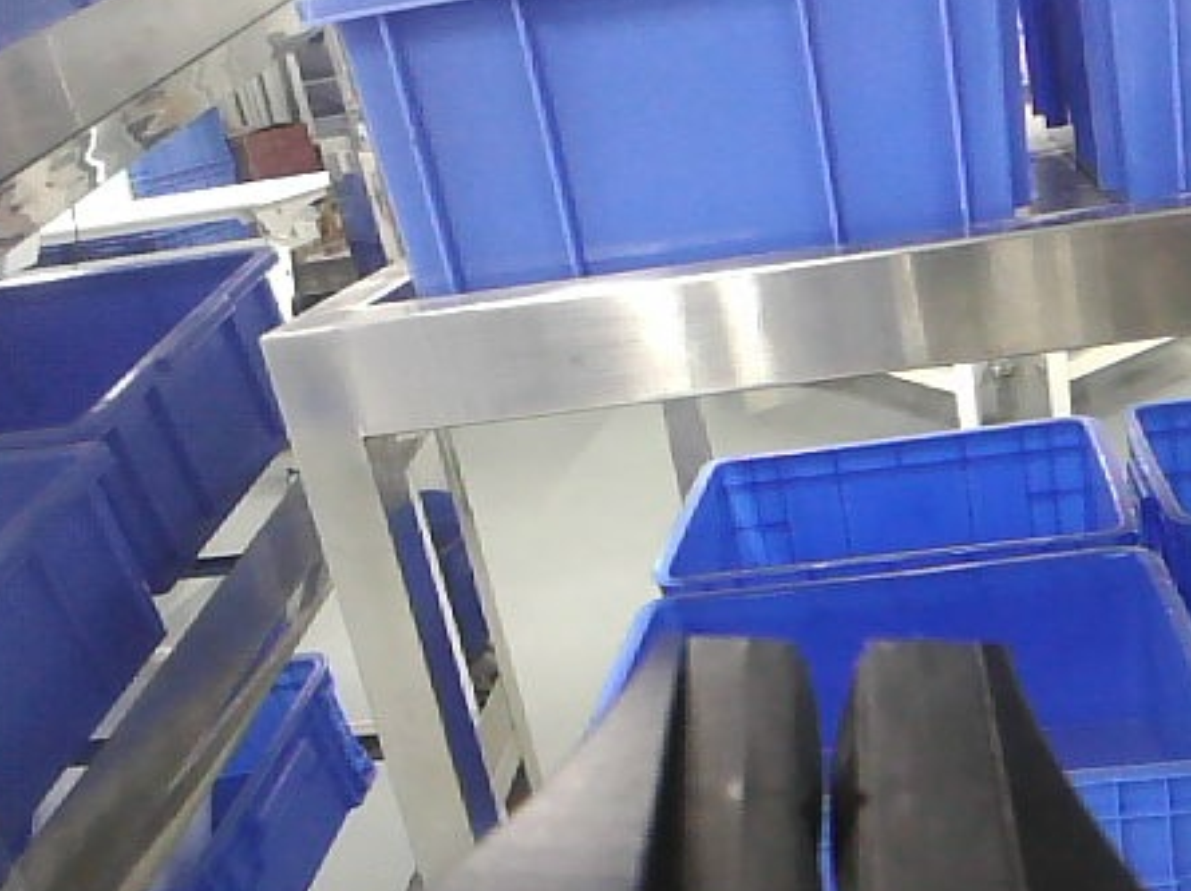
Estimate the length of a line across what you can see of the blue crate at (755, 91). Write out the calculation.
Real size ≈ 31.6 cm
Edges: (380, 156), (1015, 47)
Apparent size = √((1015 - 380)² + (156 - 47)²) = 644 px
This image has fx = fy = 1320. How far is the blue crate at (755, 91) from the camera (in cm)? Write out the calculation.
Distance from the camera = focal length · real size / apparent size = 1320 · 31.6 / 644 = 64.8 cm
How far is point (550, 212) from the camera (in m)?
0.67
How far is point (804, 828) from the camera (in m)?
0.10
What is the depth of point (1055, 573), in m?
1.10
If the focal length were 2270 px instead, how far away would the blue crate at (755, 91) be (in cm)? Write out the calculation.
Distance from the camera = focal length · real size / apparent size = 2270 · 31.6 / 644 = 111.4 cm
